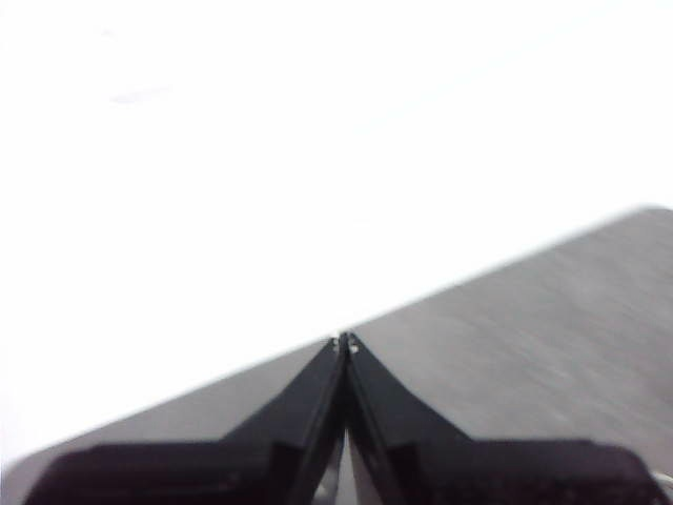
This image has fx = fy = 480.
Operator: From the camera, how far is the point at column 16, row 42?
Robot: Around 57.5 cm.
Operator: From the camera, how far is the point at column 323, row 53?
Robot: Around 70.0 cm.
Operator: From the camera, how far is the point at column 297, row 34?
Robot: Around 67.8 cm.
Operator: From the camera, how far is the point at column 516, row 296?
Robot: Around 90.9 cm.
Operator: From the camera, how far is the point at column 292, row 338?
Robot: Around 86.7 cm.
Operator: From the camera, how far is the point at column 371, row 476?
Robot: Around 8.7 cm.
